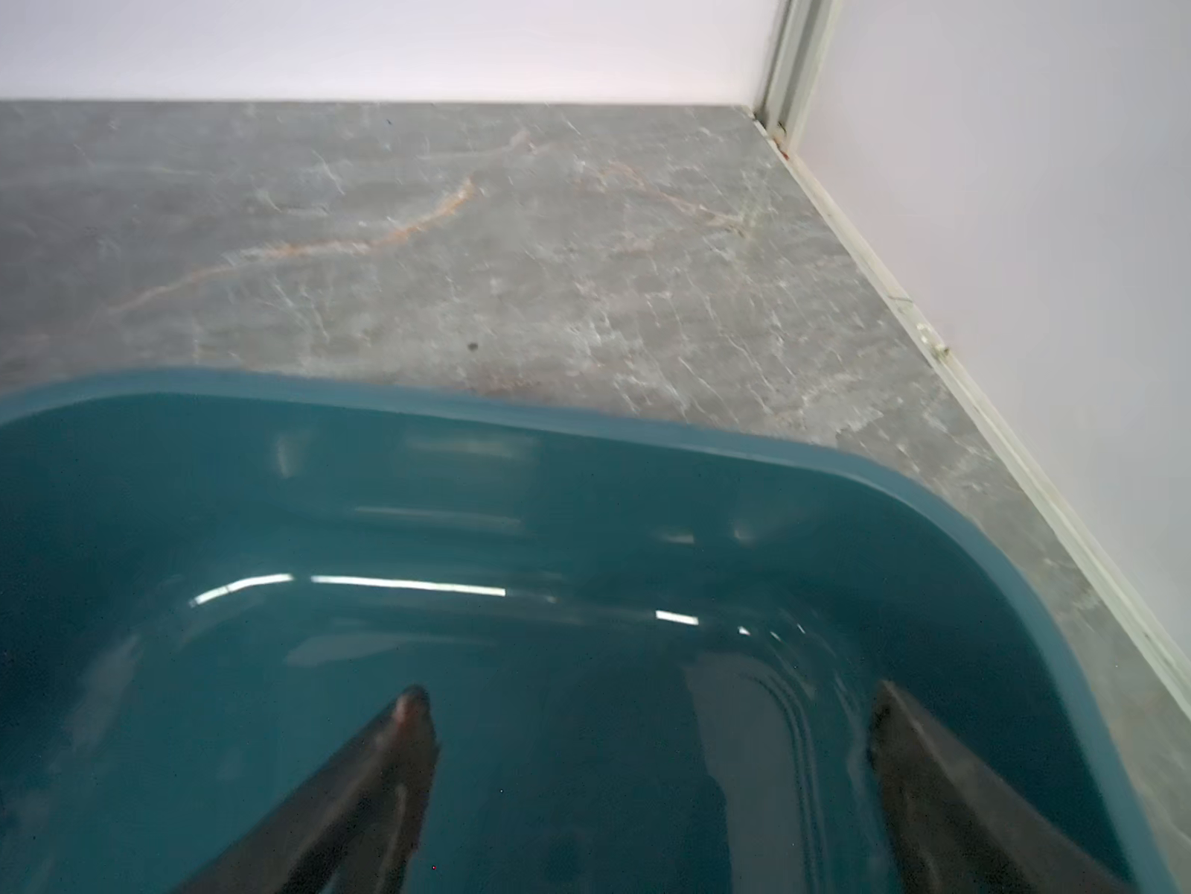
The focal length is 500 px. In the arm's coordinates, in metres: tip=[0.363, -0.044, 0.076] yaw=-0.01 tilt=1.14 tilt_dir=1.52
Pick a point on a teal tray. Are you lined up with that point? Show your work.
Teal tray: at (220, 553)
Spot straight below the gripper: (631, 769)
Gap right in the image ≈ -0.127 m
Gap up in the image ≈ 0.048 m
Image right, in the arm's axes = (cos(yaw), sin(yaw)) = (cos(-0.01), sin(-0.01)) = (1.000, -0.010)
Image up, in the arm's axes = (-sin(yaw), cos(yaw)) = (0.010, 1.000)
Move = gap right × image right + gap up × image up = -0.127 × (1.000, -0.010) + 0.048 × (0.010, 1.000) = (-0.127, 0.049) m
New position = tip + move = (0.363, -0.044) + (-0.127, 0.049) = (0.236, 0.005) m
Length of the move = √((-0.127)² + 0.049²) = 0.136 m
Lined up (within 0.02 m)? 0.136 ≥ 0.02, so no
